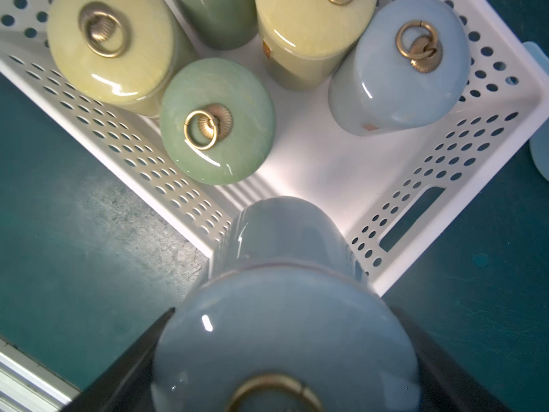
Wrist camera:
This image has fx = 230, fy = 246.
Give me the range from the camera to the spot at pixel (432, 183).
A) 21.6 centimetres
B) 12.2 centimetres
A
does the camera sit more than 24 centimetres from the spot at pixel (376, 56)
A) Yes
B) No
B
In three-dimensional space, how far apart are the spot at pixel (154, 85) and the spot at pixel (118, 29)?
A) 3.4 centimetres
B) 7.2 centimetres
A
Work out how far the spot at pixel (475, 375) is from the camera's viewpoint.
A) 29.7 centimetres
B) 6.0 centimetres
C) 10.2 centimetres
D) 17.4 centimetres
A
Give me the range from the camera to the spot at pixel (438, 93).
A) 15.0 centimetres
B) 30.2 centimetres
A
